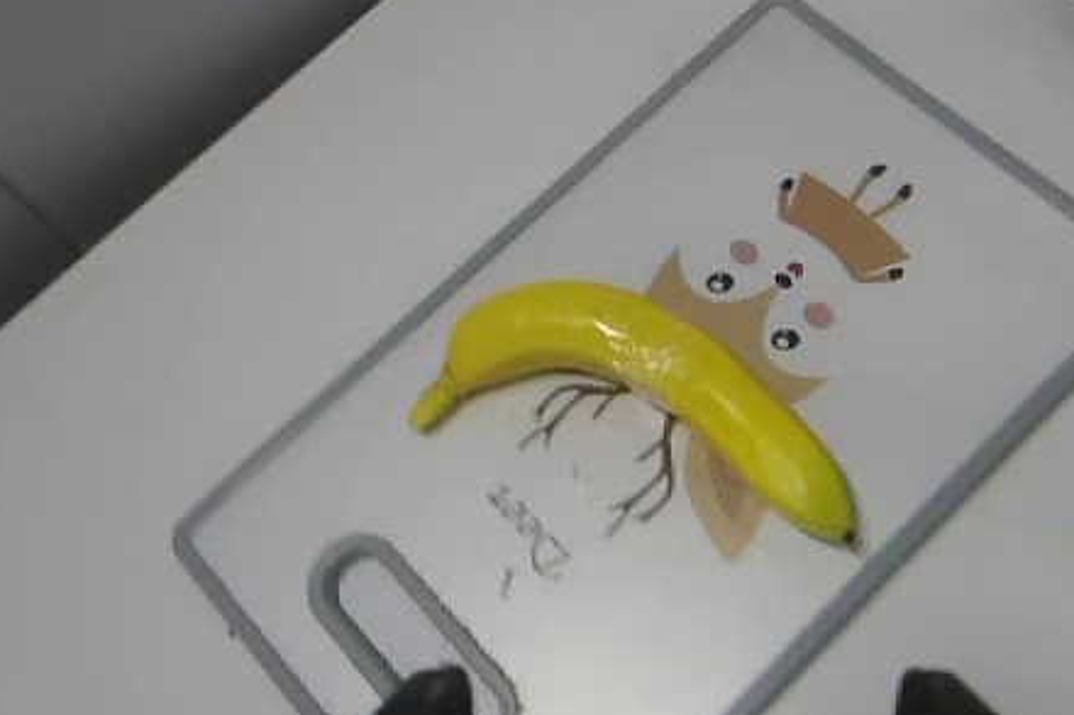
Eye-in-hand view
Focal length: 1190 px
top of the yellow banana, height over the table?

37 millimeters

